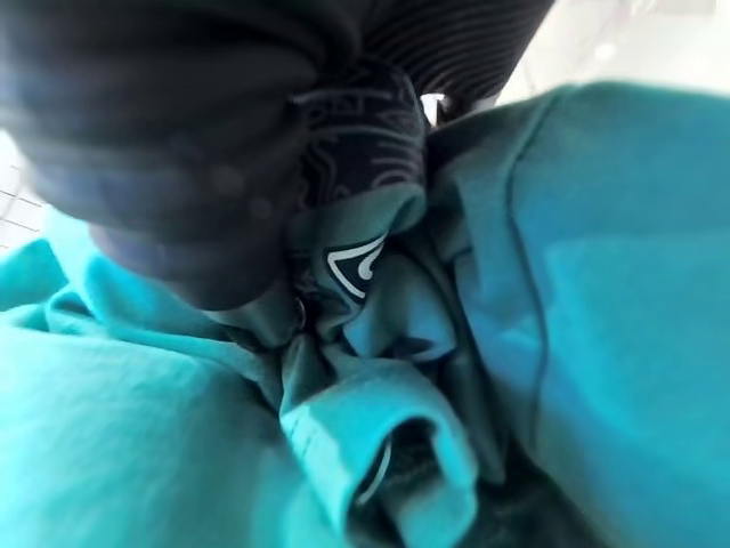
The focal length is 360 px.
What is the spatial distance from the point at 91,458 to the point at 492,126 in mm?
121

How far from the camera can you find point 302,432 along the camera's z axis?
0.080 m

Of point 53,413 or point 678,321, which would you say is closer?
point 678,321

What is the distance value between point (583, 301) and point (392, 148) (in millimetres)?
49

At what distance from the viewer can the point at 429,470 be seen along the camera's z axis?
0.242 feet

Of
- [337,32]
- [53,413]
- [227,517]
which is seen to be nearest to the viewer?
[337,32]

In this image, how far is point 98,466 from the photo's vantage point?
85 millimetres

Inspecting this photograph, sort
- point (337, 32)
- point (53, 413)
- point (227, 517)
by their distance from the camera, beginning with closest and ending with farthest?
point (337, 32) < point (227, 517) < point (53, 413)

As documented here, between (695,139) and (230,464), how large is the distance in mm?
112

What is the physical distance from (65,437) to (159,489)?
0.119 ft

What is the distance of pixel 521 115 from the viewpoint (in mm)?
72

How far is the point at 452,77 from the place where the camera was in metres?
0.097

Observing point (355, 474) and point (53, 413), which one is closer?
point (355, 474)

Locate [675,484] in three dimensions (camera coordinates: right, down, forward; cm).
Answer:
(6.0, 3.5, 6.5)

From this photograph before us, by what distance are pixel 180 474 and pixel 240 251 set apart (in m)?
0.054

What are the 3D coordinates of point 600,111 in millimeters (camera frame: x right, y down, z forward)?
(46, -33, 66)

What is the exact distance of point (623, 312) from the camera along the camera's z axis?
0.220ft

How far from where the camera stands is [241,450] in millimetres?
88

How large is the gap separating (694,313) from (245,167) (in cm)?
8.5

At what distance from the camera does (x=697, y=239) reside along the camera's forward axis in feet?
0.232

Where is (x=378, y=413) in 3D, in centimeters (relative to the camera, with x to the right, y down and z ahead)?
(0.6, 2.5, 7.5)

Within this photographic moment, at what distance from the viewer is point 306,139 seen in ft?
0.233
